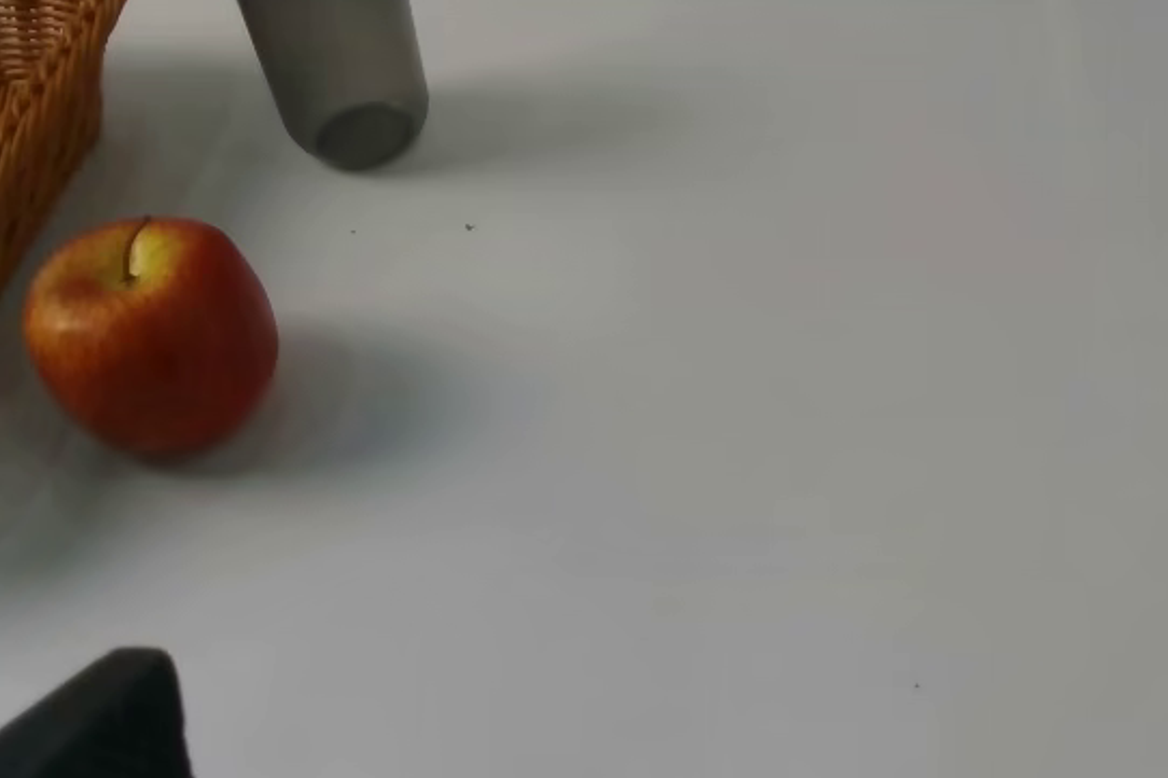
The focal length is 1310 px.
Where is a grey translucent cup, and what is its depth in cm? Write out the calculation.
Position in the image: (326, 29)
Edges: (260, 60), (407, 4)
Size in the image = √((407 - 260)² + (60 - 4)²) = 157 px
Actual size ≈ 6.4 cm
Depth = focal length × actual size / size in the image = 1310 × 6.4 / 157 = 53.4 cm
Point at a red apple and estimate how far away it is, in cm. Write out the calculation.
Position in the image: (151, 335)
Edges: (103, 227), (204, 449)
Size in the image = √((204 - 103)² + (449 - 227)²) = 244 px
Actual size ≈ 8.2 cm
Depth = focal length × actual size / size in the image = 1310 × 8.2 / 244 = 44.0 cm
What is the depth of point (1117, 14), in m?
0.62
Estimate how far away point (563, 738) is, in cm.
39.5
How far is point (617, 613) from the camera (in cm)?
42.1
